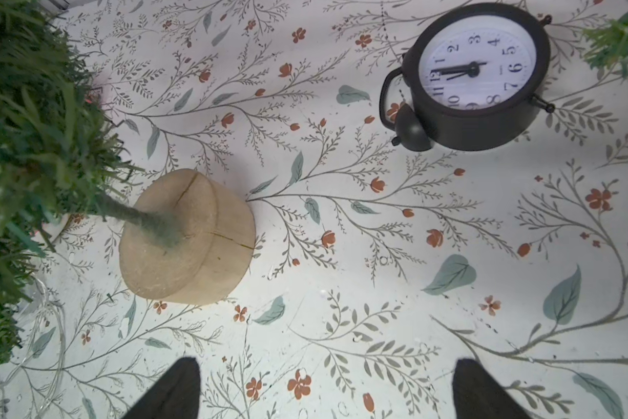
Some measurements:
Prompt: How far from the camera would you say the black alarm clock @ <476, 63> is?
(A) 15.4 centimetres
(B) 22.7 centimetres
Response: B

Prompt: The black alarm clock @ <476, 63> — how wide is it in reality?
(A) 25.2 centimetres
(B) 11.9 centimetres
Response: B

